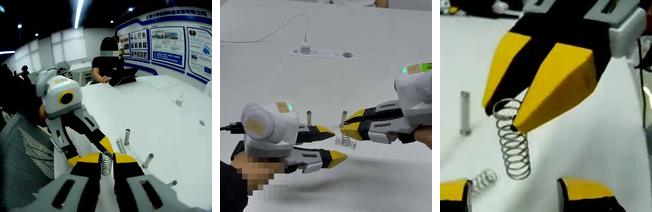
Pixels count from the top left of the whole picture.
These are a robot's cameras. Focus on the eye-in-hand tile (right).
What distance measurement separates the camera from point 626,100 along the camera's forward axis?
437 mm

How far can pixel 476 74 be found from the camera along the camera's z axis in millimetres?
413

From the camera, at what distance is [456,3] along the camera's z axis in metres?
1.098

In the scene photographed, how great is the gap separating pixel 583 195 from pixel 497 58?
85 mm

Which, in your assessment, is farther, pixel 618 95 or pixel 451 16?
pixel 451 16

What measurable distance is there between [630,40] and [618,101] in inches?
13.16

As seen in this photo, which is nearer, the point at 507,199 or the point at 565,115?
the point at 507,199

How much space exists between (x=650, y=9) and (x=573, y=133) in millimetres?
197

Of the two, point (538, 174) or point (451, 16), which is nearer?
point (538, 174)

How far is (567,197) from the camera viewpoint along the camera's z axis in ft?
0.294

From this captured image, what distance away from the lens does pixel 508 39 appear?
0.118 m

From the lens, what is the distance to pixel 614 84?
1.668ft

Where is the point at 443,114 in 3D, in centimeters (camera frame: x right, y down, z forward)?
(-14.4, 1.5, 27.6)

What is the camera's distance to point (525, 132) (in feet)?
0.326

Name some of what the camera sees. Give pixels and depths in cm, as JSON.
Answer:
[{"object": "loose spring", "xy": [482, 181], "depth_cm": 18.8}]

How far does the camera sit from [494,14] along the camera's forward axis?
3.842 ft

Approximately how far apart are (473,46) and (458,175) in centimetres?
47.7

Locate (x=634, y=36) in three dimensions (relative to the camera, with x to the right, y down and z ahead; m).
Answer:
(0.052, -0.038, 0.110)
